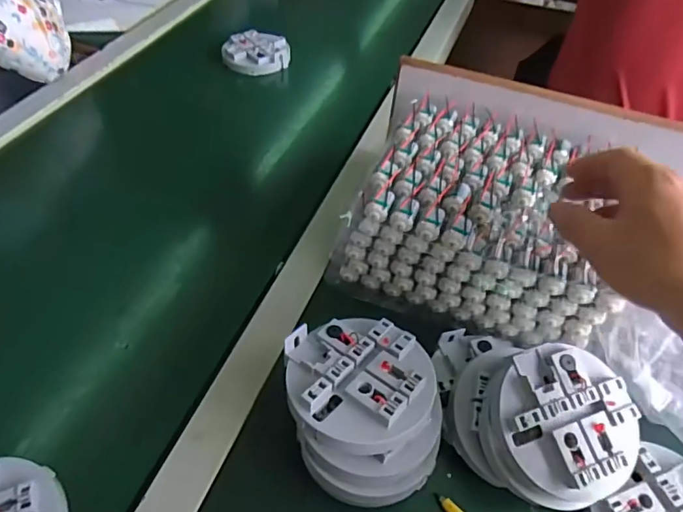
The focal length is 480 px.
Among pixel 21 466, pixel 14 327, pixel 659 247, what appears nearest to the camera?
pixel 659 247

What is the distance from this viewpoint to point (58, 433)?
0.900 meters

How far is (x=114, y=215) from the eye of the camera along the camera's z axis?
1011 millimetres

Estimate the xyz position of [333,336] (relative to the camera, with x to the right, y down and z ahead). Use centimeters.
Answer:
(-0.6, 6.0, 35.8)

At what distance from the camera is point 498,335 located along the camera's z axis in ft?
1.458

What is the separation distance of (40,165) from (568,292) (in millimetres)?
728

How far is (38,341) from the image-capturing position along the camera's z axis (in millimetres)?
838

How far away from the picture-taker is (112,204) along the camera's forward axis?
1019 millimetres

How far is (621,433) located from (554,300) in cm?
10.9

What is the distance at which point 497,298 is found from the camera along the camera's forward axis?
419mm

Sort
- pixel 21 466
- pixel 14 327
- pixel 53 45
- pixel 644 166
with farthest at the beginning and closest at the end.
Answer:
pixel 14 327 > pixel 53 45 > pixel 21 466 > pixel 644 166

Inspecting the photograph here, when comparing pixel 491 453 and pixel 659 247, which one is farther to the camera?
pixel 491 453

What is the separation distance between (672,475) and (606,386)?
0.298 ft

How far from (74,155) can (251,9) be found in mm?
593

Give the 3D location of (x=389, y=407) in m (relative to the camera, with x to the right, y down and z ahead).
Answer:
(0.031, 0.098, 0.311)

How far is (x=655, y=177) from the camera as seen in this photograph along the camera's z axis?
0.978 feet

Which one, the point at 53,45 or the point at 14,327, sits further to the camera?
the point at 14,327

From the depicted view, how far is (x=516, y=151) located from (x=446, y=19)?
53.2cm

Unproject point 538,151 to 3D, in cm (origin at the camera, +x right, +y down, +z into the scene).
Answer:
(18.7, -10.0, 45.9)

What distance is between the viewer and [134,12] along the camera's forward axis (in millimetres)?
845

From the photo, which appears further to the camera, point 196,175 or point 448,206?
point 196,175

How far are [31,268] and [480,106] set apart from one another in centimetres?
74.1

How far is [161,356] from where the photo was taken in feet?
3.958
